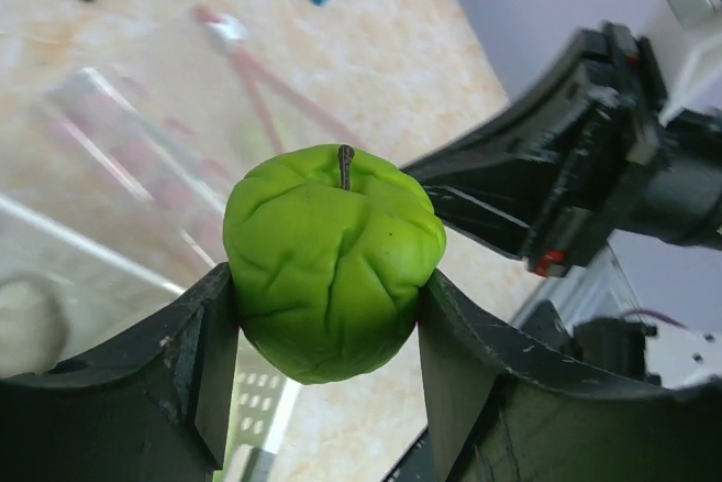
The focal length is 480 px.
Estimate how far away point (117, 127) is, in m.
0.368
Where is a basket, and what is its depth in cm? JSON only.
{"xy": [10, 244], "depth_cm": 29.3}
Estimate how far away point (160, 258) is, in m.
0.364
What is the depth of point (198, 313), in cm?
10.1
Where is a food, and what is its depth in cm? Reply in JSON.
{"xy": [334, 233], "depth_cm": 11.8}
